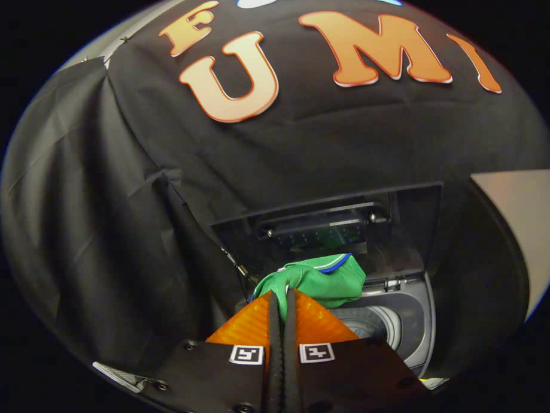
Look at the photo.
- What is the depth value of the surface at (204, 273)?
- 83.4 centimeters
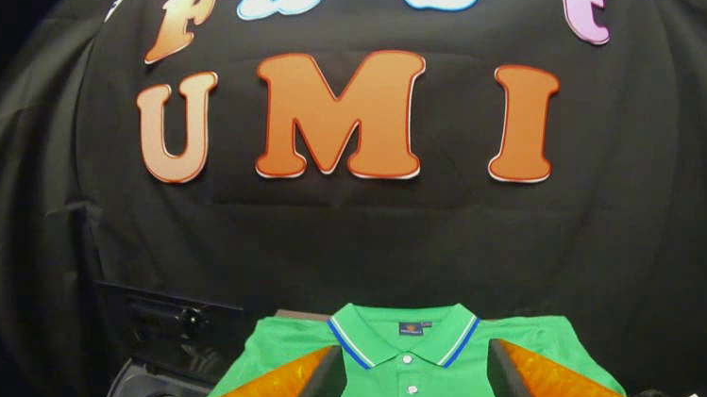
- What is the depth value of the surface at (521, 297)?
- 71.6 centimeters
